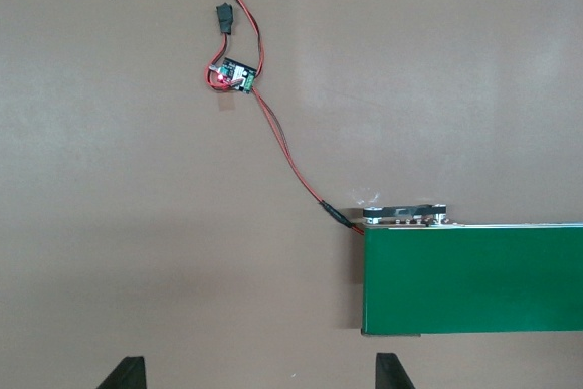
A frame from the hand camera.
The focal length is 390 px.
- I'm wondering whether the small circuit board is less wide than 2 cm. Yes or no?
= no
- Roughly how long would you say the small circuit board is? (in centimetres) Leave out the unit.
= 5.2
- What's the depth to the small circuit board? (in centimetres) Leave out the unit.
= 54.1
